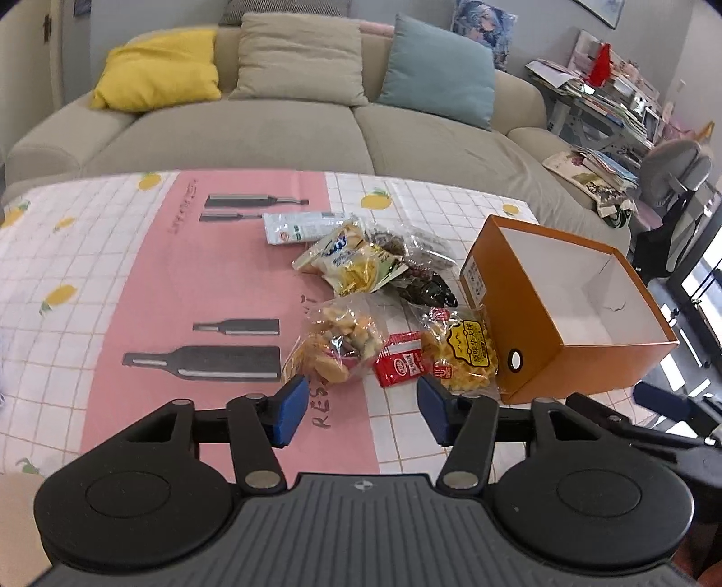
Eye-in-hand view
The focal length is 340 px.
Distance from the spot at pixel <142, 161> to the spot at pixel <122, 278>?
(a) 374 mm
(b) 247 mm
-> (a)
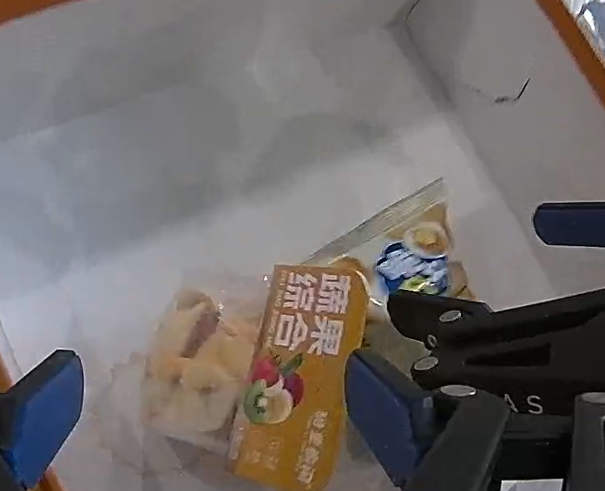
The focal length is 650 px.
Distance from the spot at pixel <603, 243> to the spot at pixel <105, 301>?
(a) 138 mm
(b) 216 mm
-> (b)
